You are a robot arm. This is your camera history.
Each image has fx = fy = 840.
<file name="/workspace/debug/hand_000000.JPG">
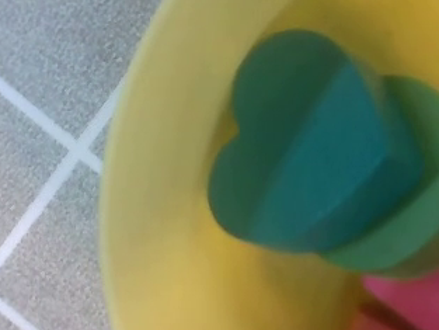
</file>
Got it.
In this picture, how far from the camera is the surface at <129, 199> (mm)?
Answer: 132
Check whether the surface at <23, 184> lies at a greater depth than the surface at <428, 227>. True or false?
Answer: true
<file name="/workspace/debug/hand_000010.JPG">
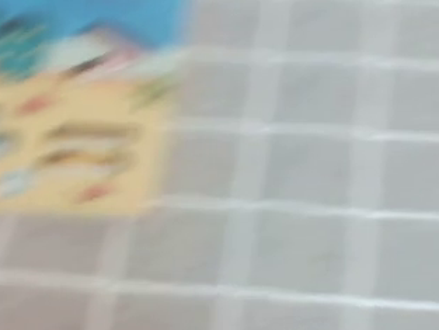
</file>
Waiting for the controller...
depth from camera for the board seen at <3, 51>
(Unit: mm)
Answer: 395
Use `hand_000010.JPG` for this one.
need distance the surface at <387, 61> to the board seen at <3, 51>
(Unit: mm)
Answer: 174
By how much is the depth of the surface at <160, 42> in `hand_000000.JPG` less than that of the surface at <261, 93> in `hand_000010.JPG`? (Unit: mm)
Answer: 255
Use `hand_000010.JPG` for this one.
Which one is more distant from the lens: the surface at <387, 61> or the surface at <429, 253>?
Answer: surface at <387, 61>
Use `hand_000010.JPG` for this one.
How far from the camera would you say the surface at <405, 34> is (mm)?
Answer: 393
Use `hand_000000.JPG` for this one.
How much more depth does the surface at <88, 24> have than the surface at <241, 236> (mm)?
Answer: 32
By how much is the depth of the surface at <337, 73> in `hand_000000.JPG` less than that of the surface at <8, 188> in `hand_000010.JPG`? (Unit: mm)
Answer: 215
